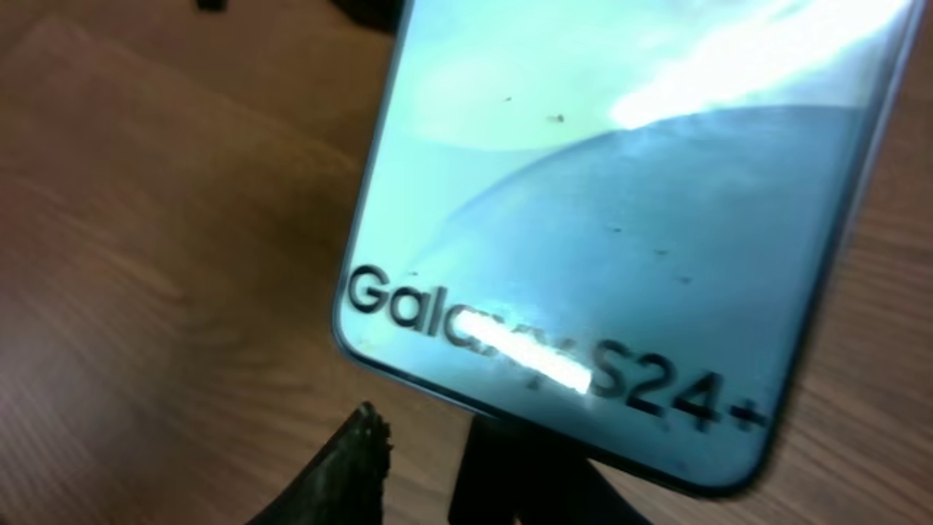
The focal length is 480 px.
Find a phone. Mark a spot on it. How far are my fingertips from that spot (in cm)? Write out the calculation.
Where the fingertips would meet: at (461, 434), depth ≈ 9.5 cm
Phone: at (623, 146), depth ≈ 6.9 cm
Forward = object depth − fingertip depth = 6.9 − 9.5 = -2.6 cm
Right of the fingertips ≈ 2.4 cm
Down from the fingertips ≈ -5.2 cm
Straight-line distance = √(forward² + right² + down²) = √((-2.6)² + 2.4² + (-5.2)²) = 6.3 cm
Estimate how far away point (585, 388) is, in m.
0.068
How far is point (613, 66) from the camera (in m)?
0.071
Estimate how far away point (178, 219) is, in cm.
39.8
